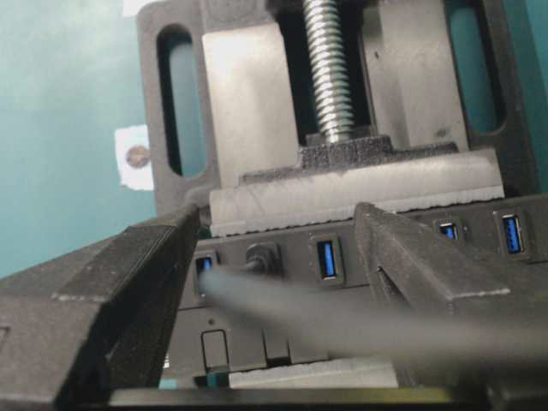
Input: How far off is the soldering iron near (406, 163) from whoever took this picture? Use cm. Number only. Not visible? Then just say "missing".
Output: missing
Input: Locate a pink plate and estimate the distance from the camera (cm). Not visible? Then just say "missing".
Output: missing
